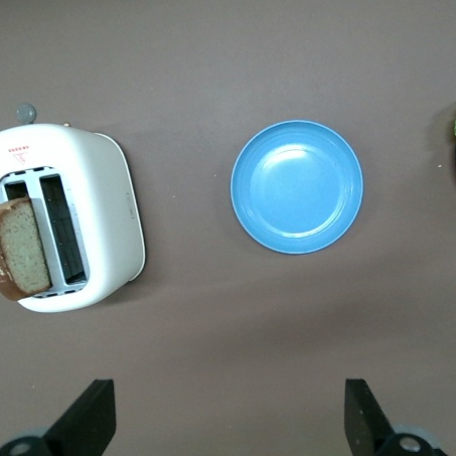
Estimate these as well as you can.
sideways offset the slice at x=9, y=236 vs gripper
Roughly 247 mm left for the slice at x=9, y=236.

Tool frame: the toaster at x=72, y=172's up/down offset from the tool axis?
Move 114 mm up.

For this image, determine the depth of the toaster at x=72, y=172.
It's 445 mm away.

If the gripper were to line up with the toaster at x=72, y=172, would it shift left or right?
left

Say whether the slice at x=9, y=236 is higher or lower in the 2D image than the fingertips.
In the 2D image, the slice at x=9, y=236 appears higher than the fingertips.

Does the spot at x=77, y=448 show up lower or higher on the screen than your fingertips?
The spot at x=77, y=448 is lower in the picture.

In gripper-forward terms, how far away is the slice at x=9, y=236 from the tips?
About 244 mm along the axis.

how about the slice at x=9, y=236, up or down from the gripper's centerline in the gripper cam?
Should be up.

